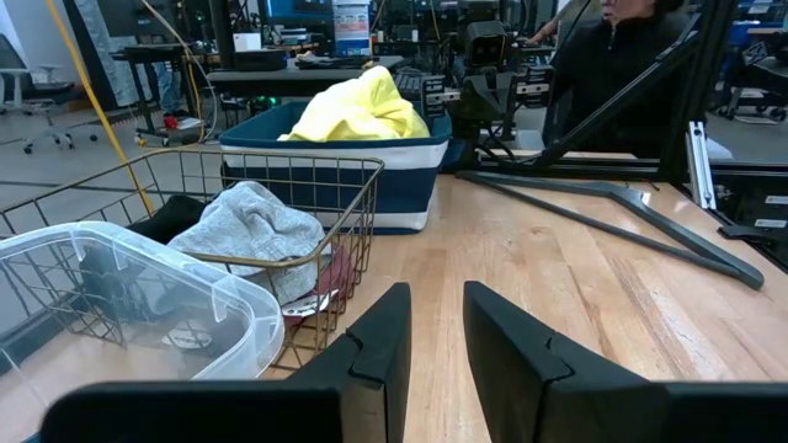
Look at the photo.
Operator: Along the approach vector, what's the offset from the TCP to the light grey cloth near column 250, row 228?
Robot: 234mm
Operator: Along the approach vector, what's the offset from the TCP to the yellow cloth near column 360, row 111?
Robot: 432mm
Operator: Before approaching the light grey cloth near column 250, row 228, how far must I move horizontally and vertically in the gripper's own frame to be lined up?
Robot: 141mm left, 67mm down
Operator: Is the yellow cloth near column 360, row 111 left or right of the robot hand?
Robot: left
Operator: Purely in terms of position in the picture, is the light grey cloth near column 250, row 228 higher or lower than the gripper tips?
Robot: higher
